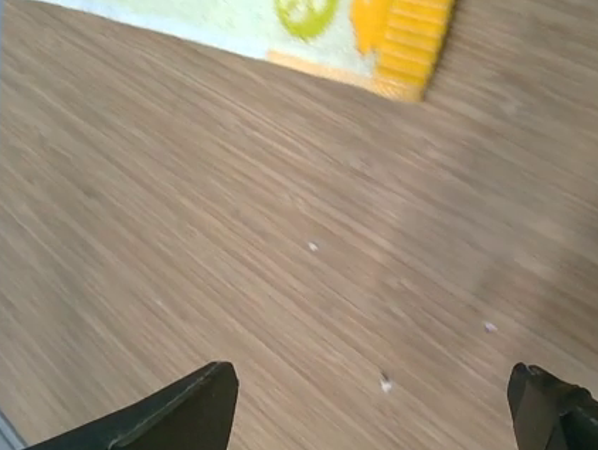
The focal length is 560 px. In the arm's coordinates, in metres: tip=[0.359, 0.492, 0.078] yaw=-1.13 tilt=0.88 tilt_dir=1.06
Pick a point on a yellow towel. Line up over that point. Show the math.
Yellow towel: pixel (364, 26)
Where the gripper would land: (465, 332)
Offset right in the picture ≈ -0.035 m
Offset up in the picture ≈ 0.102 m
Picture right, in the arm's axes = (cos(yaw), sin(yaw)) = (cos(-1.13), sin(-1.13)) = (0.427, -0.904)
Picture up, in the arm's axes = (-sin(yaw), cos(yaw)) = (0.904, 0.427)
Move = offset right * picture right + offset up * picture up = -0.035 * (0.427, -0.904) + 0.102 * (0.904, 0.427) = (0.077, 0.075) m
New position = tip + move = (0.359, 0.492) + (0.077, 0.075) = (0.436, 0.567) m
Distance to move = sqrt(0.077^2 + 0.075^2) = 0.107 m
Lined up before the move (within 0.02 m)? 0.107 >= 0.02, so no
